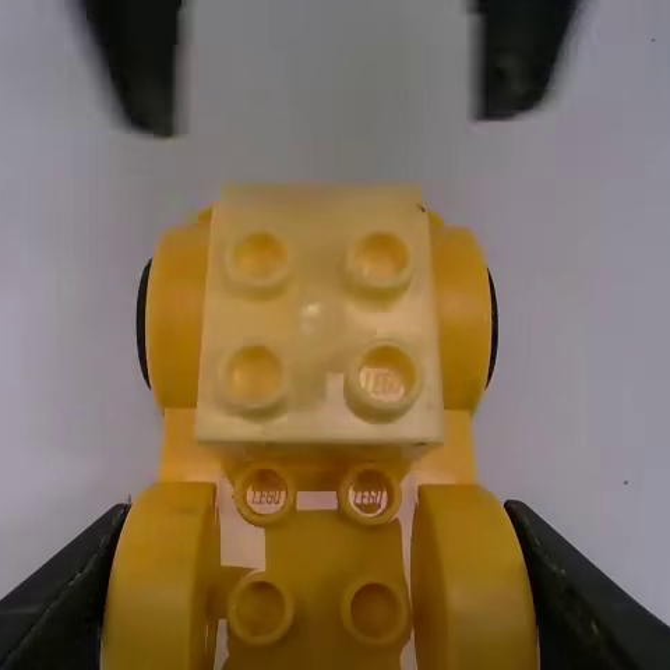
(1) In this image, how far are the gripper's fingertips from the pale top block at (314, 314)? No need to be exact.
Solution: 0.04 m
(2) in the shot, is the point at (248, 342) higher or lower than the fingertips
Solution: higher
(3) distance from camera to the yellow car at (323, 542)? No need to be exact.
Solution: 0.08 m
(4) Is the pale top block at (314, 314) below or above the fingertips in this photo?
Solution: above
